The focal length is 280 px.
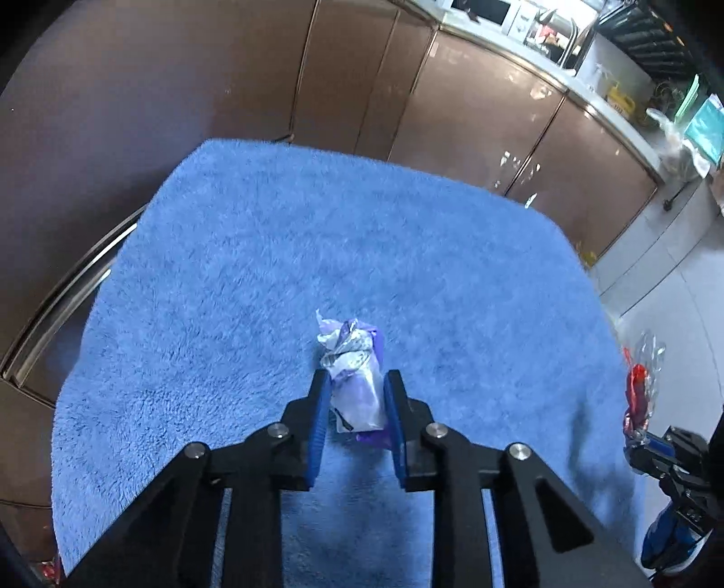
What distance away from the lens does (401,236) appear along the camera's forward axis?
25.9 cm

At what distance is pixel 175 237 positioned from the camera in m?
0.197

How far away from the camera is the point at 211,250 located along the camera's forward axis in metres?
0.199

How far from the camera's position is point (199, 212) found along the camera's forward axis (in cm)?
21.8

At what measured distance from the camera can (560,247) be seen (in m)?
0.353

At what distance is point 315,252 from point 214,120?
0.826ft

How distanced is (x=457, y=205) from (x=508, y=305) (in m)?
0.149

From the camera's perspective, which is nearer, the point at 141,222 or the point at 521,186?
the point at 141,222

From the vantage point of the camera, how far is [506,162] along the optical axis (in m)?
0.755

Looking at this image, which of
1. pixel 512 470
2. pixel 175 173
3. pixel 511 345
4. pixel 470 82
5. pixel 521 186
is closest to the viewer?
pixel 512 470

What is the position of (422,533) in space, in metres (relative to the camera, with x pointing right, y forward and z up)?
(0.040, 0.123, -0.140)

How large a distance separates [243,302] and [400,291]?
4.78 inches

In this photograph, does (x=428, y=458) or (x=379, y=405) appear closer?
(x=428, y=458)

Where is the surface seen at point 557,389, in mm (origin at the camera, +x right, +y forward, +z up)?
(189, 204, -81)

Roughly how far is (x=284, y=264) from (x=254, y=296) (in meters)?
0.037

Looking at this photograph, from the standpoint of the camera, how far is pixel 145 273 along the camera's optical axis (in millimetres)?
172

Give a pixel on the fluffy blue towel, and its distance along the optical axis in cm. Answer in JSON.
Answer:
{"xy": [271, 253], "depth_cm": 21.2}

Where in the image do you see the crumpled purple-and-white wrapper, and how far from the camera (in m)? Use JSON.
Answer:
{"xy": [353, 370], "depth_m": 0.122}

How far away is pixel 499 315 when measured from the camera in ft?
0.774
